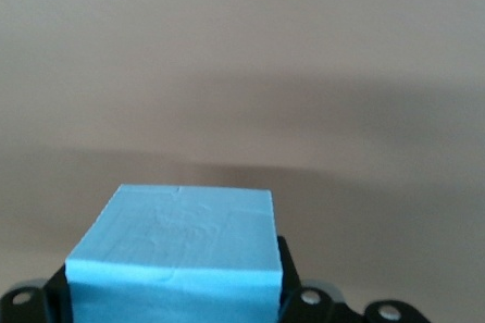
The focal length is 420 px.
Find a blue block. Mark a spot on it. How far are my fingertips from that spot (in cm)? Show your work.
Where the fingertips would meet: at (188, 256), depth ~ 16.4 cm
Blue block: at (175, 272), depth ~ 11.2 cm
Forward = object depth - fingertip depth = 11.2 - 16.4 = -5.2 cm
Right of the fingertips ~ 0.0 cm
Down from the fingertips ~ -1.4 cm
Total distance = sqrt(forward**2 + right**2 + down**2) = sqrt((-5.2)**2 + 0.0**2 + (-1.4)**2) = 5.4 cm
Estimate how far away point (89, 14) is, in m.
0.232
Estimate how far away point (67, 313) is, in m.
0.118
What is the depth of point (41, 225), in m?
0.258
